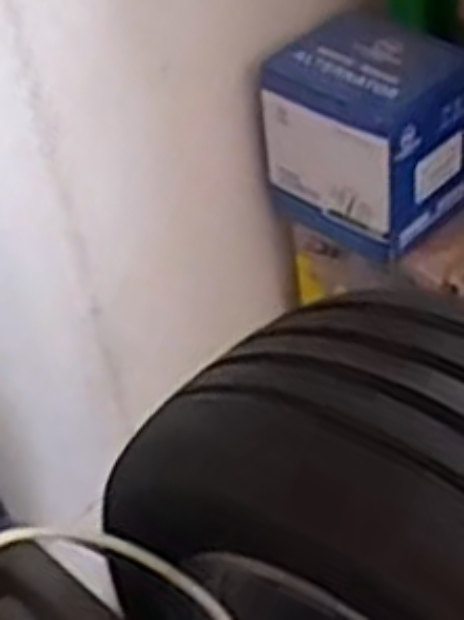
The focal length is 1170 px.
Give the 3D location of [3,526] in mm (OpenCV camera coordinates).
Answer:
(-140, 133, 747)

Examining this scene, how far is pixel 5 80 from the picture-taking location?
1.01 meters

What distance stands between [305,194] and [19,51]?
356mm

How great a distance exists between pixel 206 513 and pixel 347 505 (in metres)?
0.11

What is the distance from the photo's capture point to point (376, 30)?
3.956 feet

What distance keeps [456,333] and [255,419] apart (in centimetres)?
13.2

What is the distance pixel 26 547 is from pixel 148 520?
7.5cm

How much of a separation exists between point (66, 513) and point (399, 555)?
2.223 feet

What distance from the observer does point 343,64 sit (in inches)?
45.82

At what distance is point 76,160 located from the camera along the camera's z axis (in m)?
1.11

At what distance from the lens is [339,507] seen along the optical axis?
63.8 centimetres

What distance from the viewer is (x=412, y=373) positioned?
2.224 ft

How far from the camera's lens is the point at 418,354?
27.19 inches

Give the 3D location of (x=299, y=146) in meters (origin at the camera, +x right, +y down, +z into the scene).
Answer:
(0.069, -0.168, 1.192)

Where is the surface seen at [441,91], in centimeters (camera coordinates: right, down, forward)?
(21.0, -21.9, 115.1)

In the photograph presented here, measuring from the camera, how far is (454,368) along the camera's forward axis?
67.4cm

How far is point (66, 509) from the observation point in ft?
4.06

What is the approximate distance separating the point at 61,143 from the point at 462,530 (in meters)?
0.61
